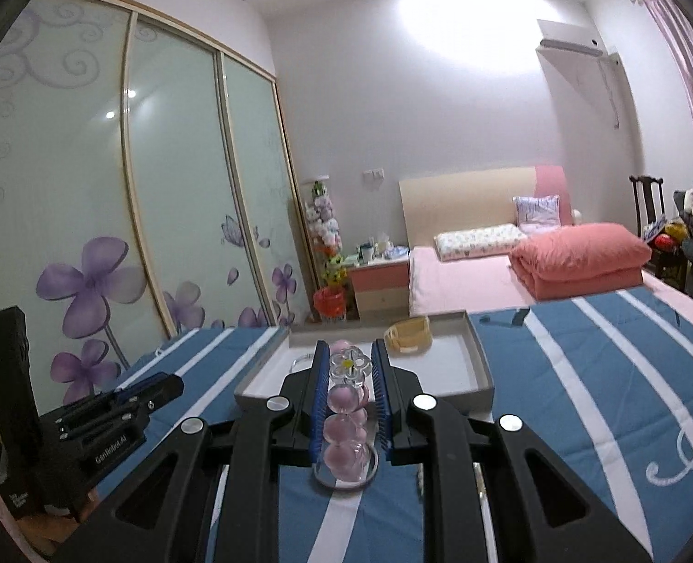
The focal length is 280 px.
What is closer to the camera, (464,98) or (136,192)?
(136,192)

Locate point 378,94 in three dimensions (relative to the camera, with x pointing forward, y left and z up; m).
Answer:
(1.985, -0.263, 1.554)

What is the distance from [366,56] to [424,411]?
2690 mm

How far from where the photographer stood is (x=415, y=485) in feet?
0.668

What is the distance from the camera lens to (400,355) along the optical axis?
16.44 inches

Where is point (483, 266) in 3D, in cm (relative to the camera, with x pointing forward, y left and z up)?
(157.0, -82.7, 9.1)

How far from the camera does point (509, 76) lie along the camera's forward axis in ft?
5.392

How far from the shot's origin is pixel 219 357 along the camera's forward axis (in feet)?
1.701

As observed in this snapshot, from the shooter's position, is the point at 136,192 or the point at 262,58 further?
the point at 262,58

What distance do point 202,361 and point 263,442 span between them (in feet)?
1.790

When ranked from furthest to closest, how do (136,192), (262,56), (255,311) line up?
(262,56) > (255,311) > (136,192)

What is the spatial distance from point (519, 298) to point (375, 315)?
124.2 cm

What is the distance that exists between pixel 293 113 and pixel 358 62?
0.752 meters

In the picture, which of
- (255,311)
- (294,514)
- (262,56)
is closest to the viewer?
(294,514)

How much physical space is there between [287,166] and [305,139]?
11.58 inches

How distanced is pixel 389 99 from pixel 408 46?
0.581 meters

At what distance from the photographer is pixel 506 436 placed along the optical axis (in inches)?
2.26

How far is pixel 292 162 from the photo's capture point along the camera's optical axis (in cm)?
232.6

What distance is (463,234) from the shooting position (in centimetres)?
195.5

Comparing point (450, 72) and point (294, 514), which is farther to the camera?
point (450, 72)

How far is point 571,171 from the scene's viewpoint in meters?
1.750

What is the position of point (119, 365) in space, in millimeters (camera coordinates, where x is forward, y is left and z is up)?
(721, 793, -295)

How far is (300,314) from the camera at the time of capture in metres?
2.228
